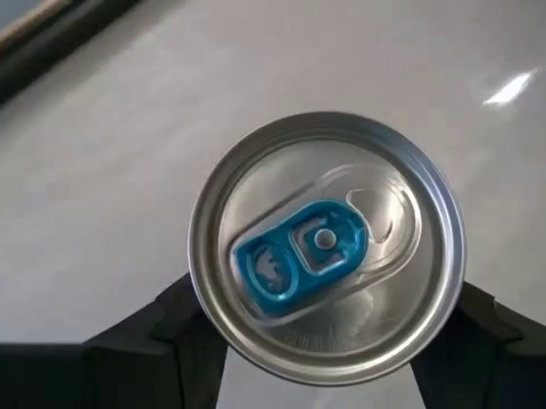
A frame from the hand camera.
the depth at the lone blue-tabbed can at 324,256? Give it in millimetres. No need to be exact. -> 75 mm
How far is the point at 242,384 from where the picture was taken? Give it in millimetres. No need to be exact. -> 194 mm
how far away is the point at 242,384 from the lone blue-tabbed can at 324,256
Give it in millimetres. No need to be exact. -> 148 mm
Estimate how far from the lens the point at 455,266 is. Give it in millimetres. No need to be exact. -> 72 mm
